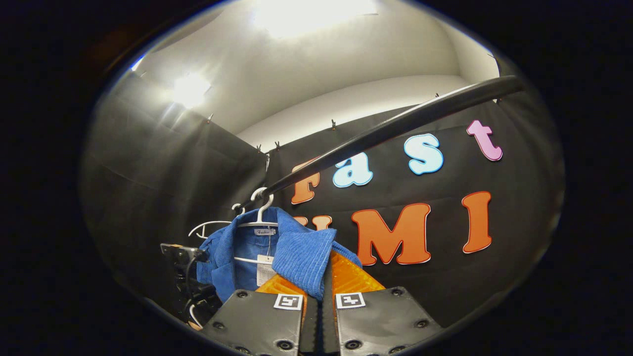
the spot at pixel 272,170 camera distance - 132.9cm.
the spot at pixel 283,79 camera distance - 161.1cm.
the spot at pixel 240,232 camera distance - 34.9cm.
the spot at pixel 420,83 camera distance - 130.7cm.
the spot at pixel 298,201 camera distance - 103.7cm.
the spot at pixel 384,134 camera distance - 14.1cm.
